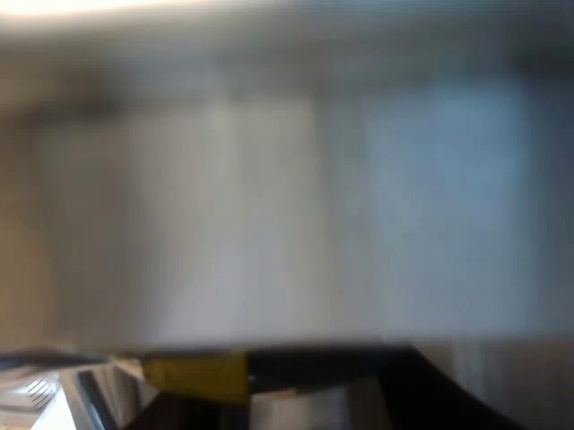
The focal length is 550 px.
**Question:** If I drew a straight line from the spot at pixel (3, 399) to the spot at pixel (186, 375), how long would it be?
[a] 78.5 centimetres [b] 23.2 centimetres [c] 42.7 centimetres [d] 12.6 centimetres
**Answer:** b

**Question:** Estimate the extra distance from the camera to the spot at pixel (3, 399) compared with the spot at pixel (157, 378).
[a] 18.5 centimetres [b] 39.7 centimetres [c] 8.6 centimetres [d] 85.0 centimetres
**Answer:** a

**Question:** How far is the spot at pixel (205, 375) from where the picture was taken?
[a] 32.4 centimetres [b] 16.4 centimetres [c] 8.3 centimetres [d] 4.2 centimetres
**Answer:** c

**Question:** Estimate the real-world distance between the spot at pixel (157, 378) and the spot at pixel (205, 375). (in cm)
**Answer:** 0.7 centimetres

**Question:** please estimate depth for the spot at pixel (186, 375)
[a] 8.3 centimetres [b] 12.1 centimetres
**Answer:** a

